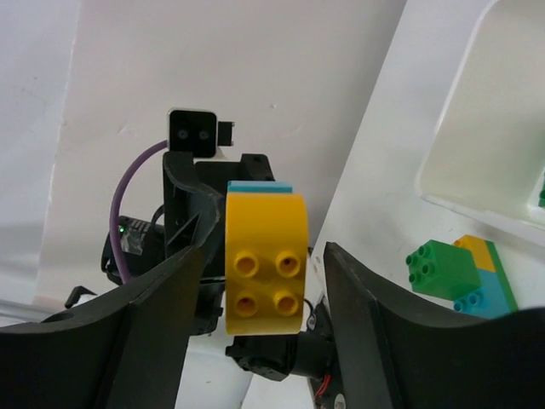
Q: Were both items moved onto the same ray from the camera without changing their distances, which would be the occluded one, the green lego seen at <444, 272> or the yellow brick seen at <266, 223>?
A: the green lego
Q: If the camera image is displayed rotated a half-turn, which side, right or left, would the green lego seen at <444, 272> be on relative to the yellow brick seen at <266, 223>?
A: left
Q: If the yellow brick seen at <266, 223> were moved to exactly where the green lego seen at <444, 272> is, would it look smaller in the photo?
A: yes
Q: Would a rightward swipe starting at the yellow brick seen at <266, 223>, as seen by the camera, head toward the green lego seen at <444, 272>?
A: yes
